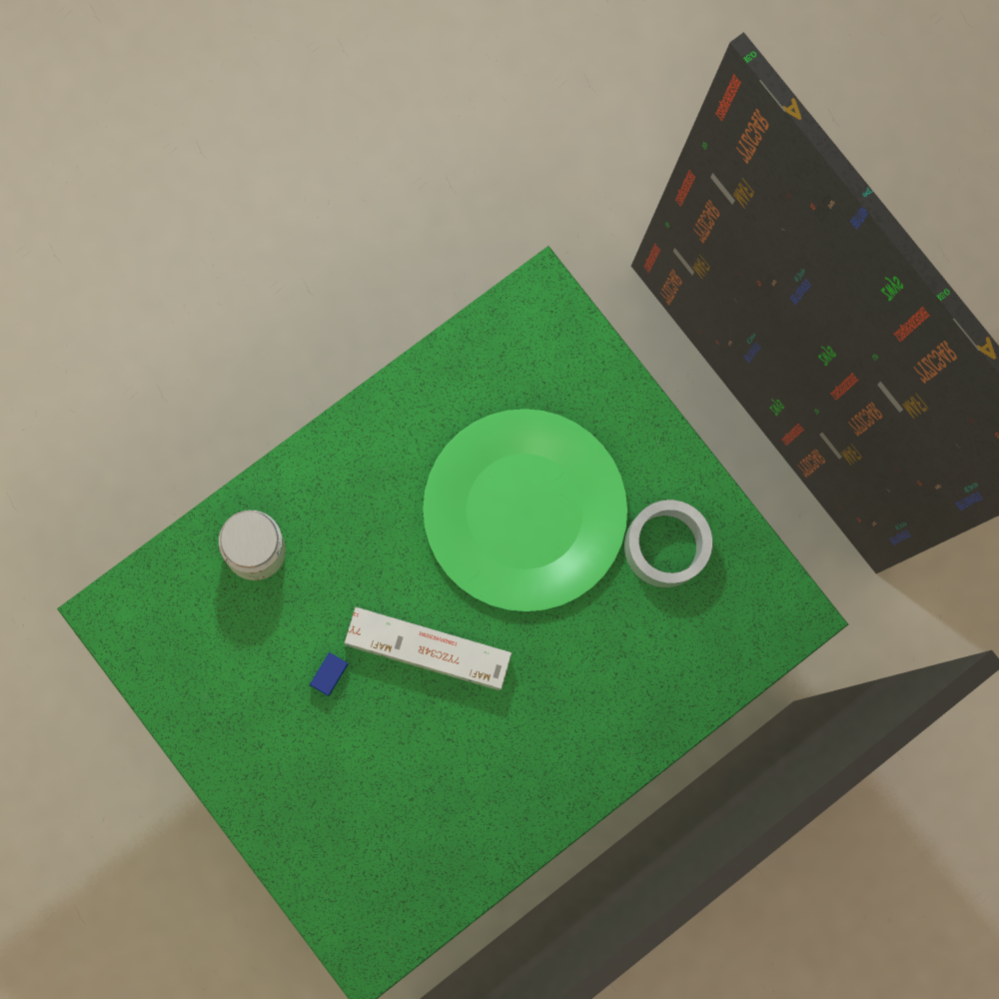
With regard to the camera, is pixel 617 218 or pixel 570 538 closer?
pixel 570 538

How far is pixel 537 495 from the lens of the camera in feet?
7.761

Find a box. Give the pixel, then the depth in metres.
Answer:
[428,648], 2.296 metres

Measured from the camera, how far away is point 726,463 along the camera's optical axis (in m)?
3.031

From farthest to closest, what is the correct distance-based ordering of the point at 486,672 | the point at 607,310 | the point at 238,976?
the point at 607,310, the point at 238,976, the point at 486,672

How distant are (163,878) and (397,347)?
34.42 inches

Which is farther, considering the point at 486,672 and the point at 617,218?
the point at 617,218

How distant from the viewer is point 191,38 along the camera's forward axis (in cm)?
309.0

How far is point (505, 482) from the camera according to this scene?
2.366 metres

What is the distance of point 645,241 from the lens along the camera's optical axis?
291.8 cm

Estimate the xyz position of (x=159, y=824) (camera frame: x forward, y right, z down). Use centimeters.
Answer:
(290.1, -50.3, 48.1)

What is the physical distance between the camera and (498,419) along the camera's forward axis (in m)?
2.364

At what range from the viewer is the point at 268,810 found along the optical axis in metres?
2.295

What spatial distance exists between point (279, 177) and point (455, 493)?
911 mm

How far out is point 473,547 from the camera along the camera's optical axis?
92.49 inches

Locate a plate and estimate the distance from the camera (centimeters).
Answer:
(524, 509), 236.2 centimeters

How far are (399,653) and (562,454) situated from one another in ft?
1.033

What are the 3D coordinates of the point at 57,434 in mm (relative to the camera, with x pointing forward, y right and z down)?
(2982, -672, -100)

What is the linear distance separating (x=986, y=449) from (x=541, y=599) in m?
0.552
